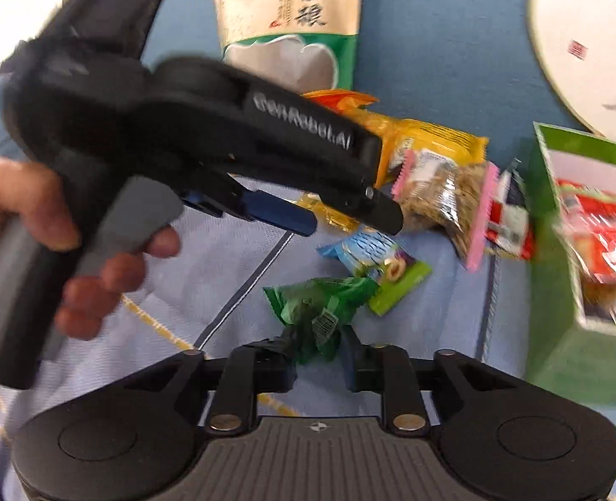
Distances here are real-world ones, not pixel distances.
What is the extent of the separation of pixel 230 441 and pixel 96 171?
10.0 cm

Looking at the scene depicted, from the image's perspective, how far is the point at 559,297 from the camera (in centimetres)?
10.5

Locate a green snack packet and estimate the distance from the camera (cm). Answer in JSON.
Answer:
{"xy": [317, 310], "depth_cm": 13.5}

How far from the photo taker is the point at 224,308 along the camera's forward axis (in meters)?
0.201

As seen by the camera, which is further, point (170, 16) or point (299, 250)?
point (170, 16)

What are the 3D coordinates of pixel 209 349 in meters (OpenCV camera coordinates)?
(-0.060, 0.059, 0.177)

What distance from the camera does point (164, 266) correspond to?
9.63 inches

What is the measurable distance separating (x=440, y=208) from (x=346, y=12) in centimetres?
20.2

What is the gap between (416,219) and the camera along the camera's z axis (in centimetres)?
20.1

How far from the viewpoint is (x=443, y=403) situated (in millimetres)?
72

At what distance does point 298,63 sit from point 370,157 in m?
0.212

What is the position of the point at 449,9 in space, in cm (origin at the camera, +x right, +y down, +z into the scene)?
(12.8, -22.5, 20.5)

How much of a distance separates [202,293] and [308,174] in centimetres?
14.6

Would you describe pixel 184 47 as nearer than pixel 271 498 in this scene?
No

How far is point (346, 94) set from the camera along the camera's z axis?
0.250 metres

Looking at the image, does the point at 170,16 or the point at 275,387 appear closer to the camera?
the point at 275,387

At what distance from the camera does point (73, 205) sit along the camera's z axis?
0.091m

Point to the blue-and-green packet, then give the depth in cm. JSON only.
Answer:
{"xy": [372, 263], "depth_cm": 18.3}

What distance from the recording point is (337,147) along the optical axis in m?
0.093
